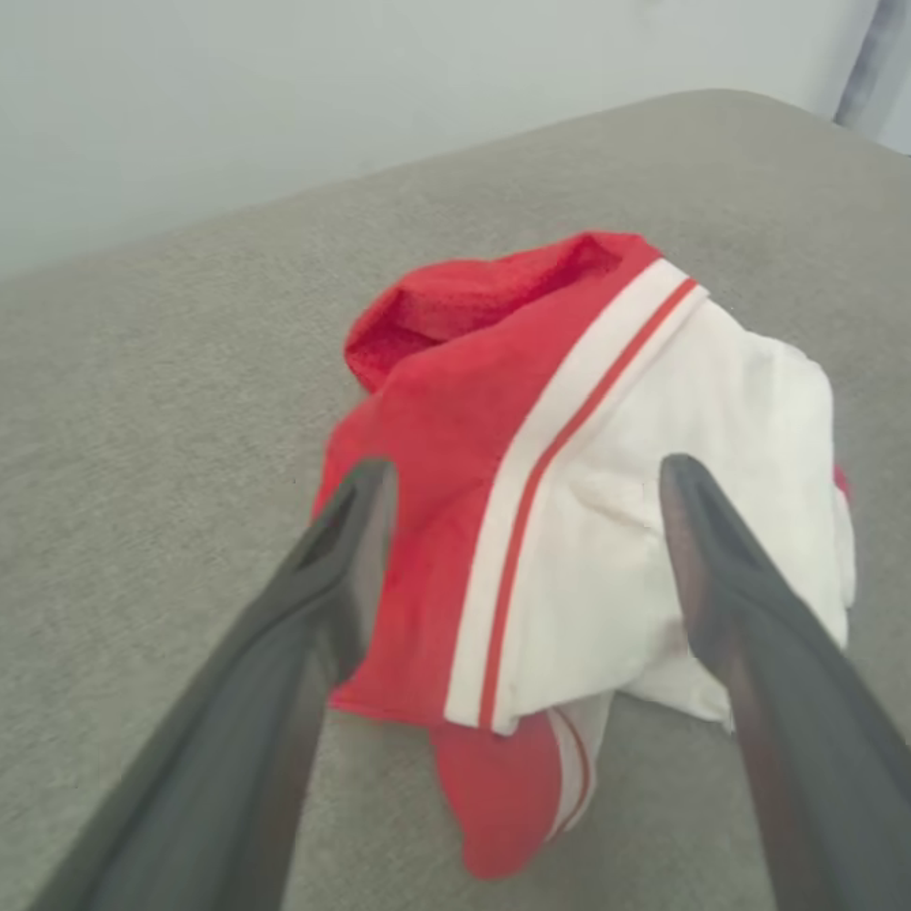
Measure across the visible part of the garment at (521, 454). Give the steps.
True span ≈ 17.6 cm
Edge pixels: (403, 279), (699, 717)
Span in the image = √((699 − 403)² + (717 − 279)²) = 529 px
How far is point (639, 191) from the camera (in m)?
0.45
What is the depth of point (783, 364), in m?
0.20
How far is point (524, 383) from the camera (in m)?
0.18
